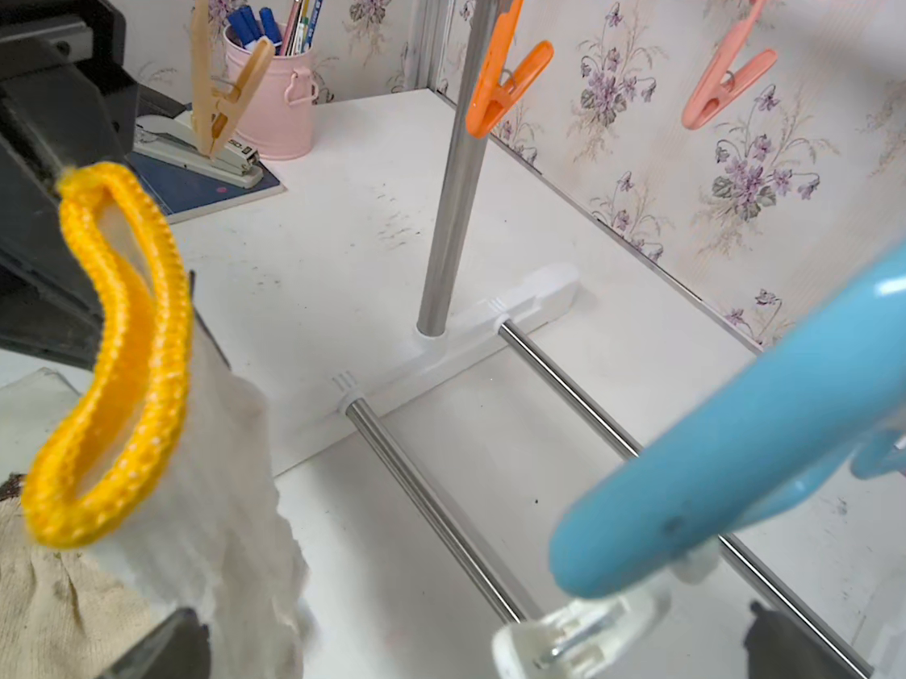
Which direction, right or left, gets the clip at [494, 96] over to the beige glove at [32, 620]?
Left
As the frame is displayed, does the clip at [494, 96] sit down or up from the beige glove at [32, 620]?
Up
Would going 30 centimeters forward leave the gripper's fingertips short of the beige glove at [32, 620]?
No
